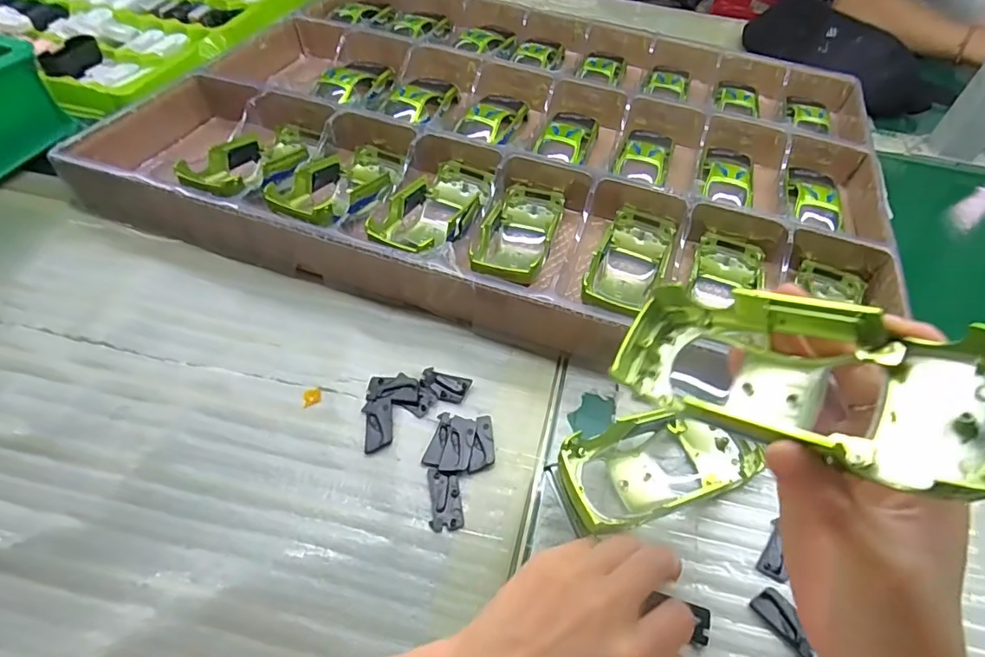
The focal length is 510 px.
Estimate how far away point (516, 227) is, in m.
0.390
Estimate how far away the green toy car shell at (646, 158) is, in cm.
48.9
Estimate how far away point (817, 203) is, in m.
0.459
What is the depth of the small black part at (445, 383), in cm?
34.0
